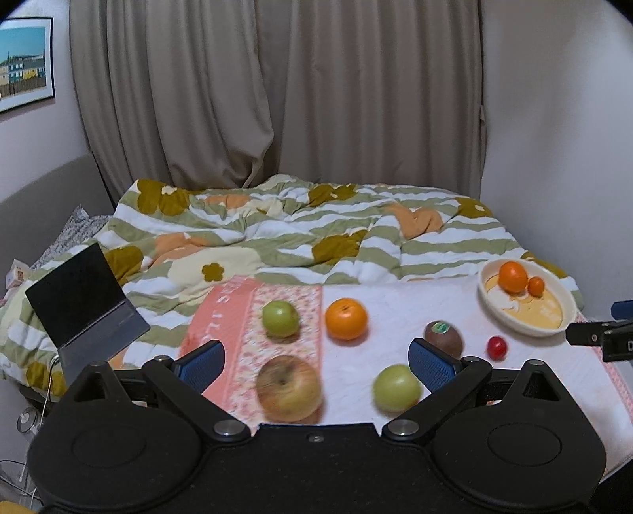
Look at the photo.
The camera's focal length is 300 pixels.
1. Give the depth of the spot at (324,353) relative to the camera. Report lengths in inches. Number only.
15.0
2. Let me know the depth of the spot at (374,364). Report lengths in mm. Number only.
362
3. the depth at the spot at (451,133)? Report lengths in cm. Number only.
134.1
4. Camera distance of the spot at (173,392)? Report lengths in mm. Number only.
75
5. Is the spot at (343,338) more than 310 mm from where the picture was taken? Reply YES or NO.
YES.
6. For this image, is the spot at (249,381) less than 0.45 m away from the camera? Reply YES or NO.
YES.
